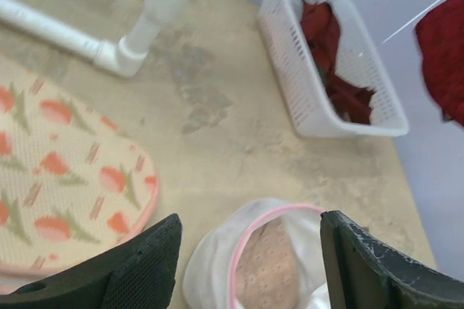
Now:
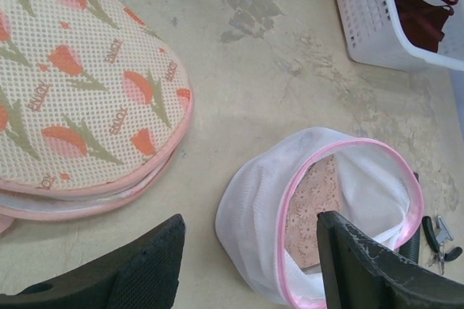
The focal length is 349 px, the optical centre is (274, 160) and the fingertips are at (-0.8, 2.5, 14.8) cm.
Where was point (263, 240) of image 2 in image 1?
[219, 295]
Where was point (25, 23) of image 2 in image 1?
[24, 139]
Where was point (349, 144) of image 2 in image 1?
[284, 210]
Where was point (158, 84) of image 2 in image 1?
[129, 175]
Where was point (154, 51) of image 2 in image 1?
[125, 148]
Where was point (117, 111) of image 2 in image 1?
[95, 200]
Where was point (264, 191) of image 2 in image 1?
[219, 255]
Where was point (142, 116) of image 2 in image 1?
[117, 201]
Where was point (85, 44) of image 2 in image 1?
[70, 150]
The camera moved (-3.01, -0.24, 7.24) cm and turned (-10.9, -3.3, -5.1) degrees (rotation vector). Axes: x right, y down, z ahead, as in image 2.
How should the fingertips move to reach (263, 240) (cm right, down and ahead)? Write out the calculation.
Same point in image 1: (219, 295)
Lens distortion: small
Corrected for the turn = (219, 295) rotated by (10.9, 3.3, 5.1) degrees = (234, 218)
Shift in x = 234 - 263 = -29 px
Pixels from centre = 234 - 274 = -40 px
Depth = (focal length × move right - pixels from centre × move ahead) / shift = (349 × (-3.01) - (-40) × 7.24) / (-29) = (-1050.49 - (-289.6)) / (-29) = -760.89 / (-29) = 26.2 cm
Right of the camera = (x - centre x) × depth / focal length = (263 - 274) × 26.2 / 349 = -0.8 cm
Down from the camera = (y - centre y) × depth / focal length = (240 - 160) × 26.2 / 349 = 6.0 cm
From the fingertips = (right, down, depth) - fingertips = (-0.8, 6.0, 26.2) - (-0.8, 2.5, 14.8) = (0.0, 3.5, 11.4) cm
Between the fingers? no
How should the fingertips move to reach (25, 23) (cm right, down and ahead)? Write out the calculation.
Same point in image 1: (24, 139)
Lens distortion: too large to triangulate
Depth ≈ 23.3 cm
Right of the camera ≈ -16.9 cm
Down from the camera ≈ -9.3 cm
From the fingertips = (right, down, depth) - fingertips = (-16.9, -9.3, 23.3) - (-0.8, 2.5, 14.8) = (-16.1, -11.8, 8.5) cm
Between the fingers? no
